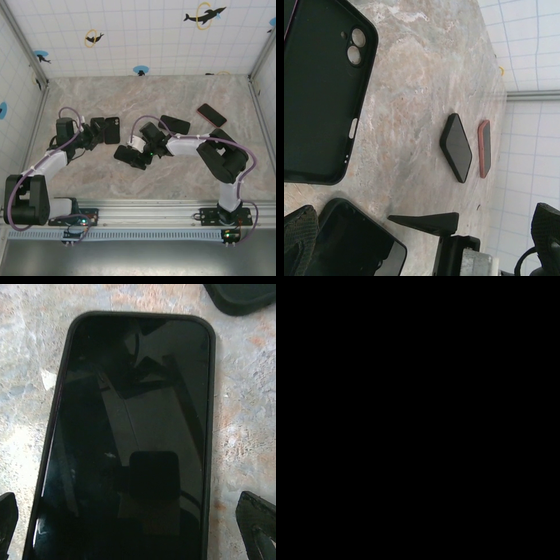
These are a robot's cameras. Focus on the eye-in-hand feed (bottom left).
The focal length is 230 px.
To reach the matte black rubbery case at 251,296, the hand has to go right.
